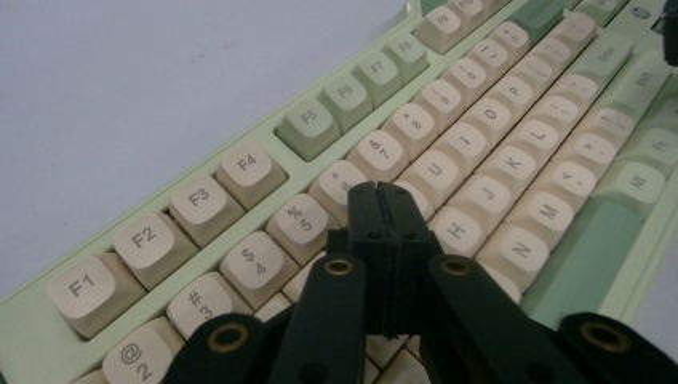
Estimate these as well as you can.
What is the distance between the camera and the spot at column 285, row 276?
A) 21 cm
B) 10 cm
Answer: B)
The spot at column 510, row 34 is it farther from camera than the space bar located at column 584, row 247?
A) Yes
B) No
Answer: A)
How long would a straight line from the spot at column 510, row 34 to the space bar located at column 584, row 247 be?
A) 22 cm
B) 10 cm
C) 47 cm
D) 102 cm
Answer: B)
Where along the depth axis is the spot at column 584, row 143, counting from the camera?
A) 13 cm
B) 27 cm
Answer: A)
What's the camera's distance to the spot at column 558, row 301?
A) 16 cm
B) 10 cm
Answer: B)
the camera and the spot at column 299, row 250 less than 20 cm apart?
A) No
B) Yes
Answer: B)
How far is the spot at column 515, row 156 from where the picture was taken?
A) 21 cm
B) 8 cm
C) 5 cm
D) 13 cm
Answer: D)
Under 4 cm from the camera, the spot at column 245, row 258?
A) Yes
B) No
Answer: B)
